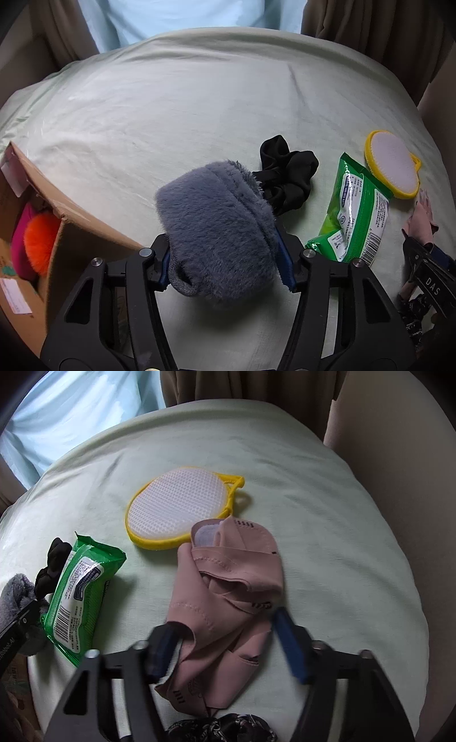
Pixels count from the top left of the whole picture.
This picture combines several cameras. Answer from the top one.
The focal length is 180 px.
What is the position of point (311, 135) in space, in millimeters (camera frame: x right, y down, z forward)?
(86, -44, 165)

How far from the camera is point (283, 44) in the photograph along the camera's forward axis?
0.984ft

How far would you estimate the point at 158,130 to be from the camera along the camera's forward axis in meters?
0.173

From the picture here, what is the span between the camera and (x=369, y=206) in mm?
86

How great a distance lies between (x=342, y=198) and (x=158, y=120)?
0.194 metres

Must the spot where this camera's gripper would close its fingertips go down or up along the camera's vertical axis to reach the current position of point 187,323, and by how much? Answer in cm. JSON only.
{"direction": "down", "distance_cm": 6.0}

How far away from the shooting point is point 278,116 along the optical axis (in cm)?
18.0

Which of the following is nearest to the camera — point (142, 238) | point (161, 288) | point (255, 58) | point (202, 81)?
point (161, 288)

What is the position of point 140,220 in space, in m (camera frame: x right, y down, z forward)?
(-0.069, 0.033, 0.121)

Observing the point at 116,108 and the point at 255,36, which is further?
the point at 255,36

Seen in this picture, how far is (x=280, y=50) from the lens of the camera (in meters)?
0.296

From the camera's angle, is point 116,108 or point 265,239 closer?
point 265,239

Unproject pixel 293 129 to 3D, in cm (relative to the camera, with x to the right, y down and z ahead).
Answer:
(6.7, -5.1, 16.9)

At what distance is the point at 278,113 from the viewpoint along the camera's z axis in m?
0.182

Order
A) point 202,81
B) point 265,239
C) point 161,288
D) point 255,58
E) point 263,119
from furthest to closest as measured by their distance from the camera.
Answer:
point 255,58, point 202,81, point 263,119, point 265,239, point 161,288

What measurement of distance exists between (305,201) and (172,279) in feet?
0.351

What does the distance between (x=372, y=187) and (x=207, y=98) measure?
0.198 m

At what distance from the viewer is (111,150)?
0.161 m

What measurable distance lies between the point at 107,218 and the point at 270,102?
213mm

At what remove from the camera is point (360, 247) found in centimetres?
7.5

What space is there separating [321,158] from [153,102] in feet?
0.701

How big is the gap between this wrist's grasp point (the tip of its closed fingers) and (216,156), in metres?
0.058

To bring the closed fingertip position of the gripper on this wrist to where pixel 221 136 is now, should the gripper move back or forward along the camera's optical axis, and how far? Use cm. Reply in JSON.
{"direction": "forward", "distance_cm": 3.4}

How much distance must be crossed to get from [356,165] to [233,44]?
364 millimetres

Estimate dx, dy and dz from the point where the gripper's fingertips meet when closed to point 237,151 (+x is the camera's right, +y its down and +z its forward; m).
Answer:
(0.008, -0.058, 0.023)

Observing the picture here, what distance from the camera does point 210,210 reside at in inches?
3.20

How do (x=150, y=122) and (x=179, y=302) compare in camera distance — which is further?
(x=150, y=122)
